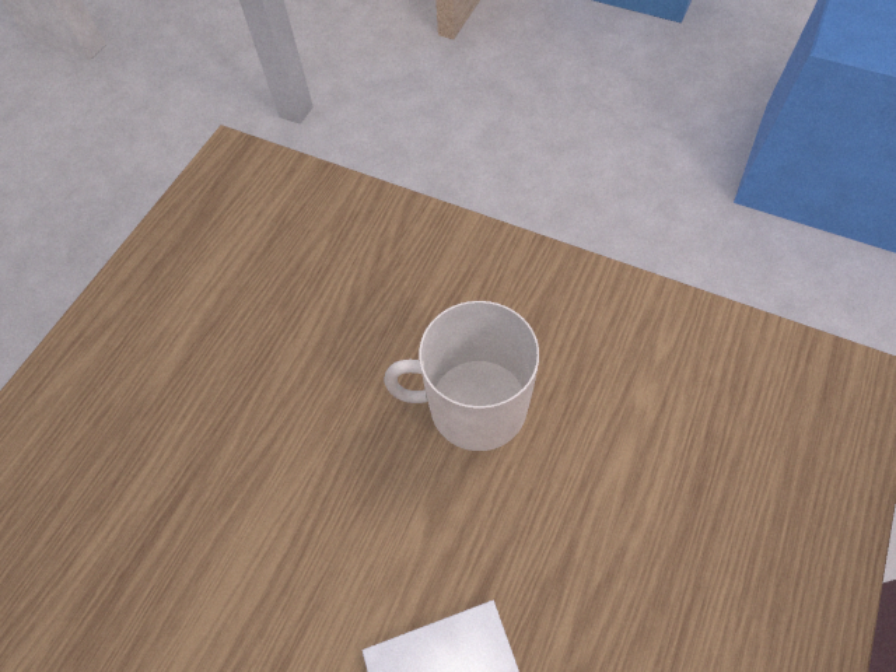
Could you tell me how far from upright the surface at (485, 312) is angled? 0 deg.
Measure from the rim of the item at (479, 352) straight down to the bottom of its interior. 0.09 meters.
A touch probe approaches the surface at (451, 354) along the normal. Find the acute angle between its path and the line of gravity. 88 deg.
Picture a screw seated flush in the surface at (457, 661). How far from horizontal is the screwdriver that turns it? 90 deg.
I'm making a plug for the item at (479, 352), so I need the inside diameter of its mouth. 0.08 meters.
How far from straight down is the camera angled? 28 deg.
